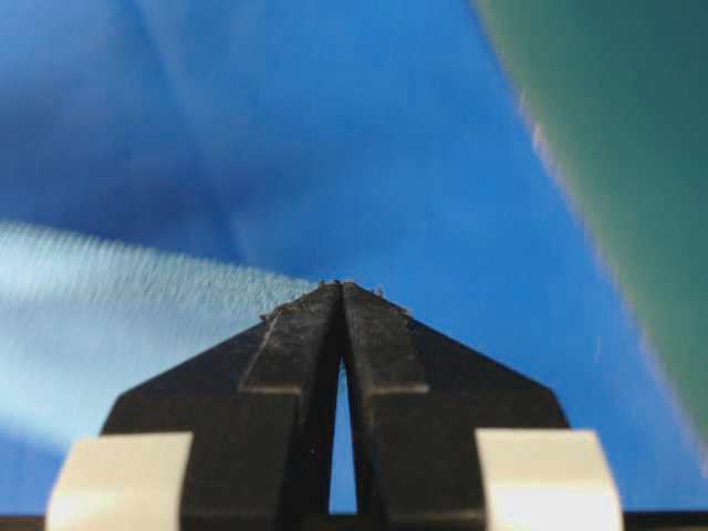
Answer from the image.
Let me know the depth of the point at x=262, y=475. Around 6.9 cm.
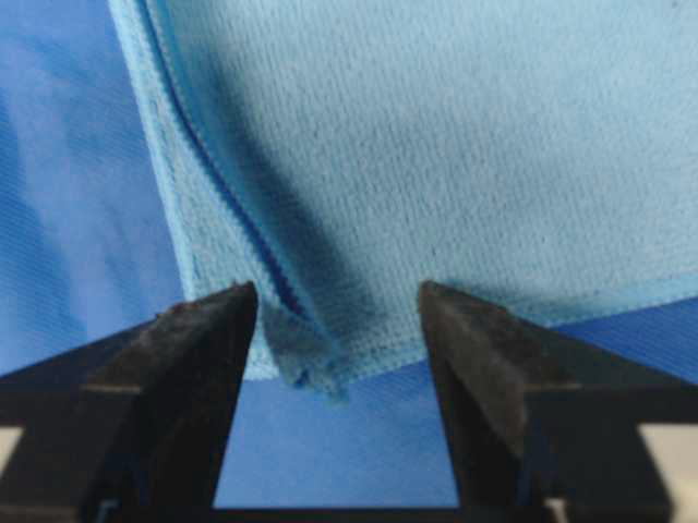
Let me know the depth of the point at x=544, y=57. Around 15.9 cm.
